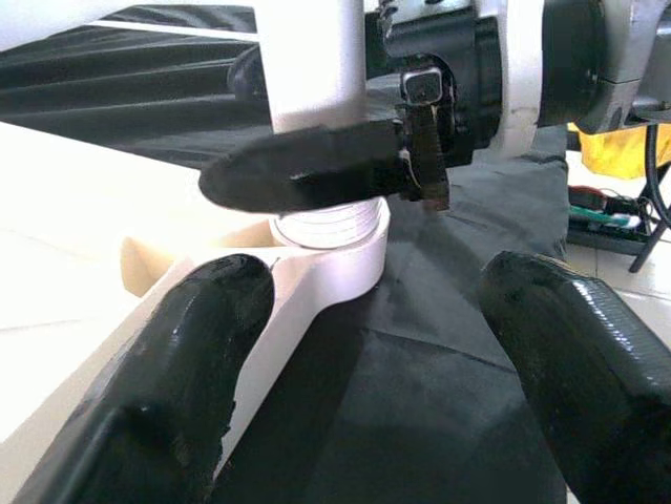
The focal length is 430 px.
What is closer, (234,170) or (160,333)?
(160,333)

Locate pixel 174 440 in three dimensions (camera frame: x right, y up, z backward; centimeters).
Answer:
(-2.3, -2.7, -6.1)

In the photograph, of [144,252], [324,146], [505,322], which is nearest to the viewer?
[505,322]

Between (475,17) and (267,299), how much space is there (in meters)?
0.095

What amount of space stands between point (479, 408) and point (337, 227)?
93mm

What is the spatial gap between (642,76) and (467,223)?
5.63 inches

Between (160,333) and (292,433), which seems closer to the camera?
(160,333)

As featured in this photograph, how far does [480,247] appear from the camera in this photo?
244 mm

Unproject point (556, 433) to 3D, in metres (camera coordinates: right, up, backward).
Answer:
(0.037, -0.031, -0.072)

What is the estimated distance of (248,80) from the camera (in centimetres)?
19.8

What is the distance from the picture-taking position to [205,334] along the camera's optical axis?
0.231 feet

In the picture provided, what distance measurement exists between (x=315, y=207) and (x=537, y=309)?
8.2cm

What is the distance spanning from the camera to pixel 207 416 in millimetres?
68

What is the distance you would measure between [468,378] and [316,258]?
83mm

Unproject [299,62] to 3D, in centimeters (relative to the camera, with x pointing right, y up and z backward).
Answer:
(-1.2, 6.4, -14.5)

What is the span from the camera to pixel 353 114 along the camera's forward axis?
159mm

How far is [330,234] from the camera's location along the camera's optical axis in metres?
0.182

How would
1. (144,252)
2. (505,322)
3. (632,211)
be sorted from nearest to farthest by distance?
(505,322)
(144,252)
(632,211)

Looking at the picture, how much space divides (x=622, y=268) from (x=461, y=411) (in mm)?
960

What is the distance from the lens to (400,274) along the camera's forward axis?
0.754 ft

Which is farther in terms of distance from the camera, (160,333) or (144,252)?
(144,252)

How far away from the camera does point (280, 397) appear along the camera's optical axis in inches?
7.10

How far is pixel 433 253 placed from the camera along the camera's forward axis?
24.1cm
